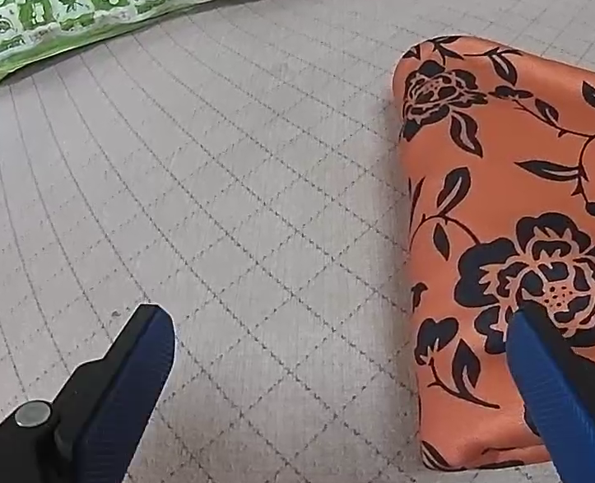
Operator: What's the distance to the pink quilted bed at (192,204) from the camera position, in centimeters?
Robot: Roughly 35.6 cm.
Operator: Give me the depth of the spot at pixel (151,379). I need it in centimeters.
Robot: Roughly 10.3 cm.
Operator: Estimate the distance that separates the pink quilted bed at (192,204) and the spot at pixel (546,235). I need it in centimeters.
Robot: Roughly 23.9 cm.
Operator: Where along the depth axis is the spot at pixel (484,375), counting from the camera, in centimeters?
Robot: Roughly 17.9 cm.
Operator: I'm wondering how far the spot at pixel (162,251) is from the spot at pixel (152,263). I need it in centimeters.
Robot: Roughly 1.2 cm.
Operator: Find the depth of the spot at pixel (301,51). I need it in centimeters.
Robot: Roughly 47.4 cm.
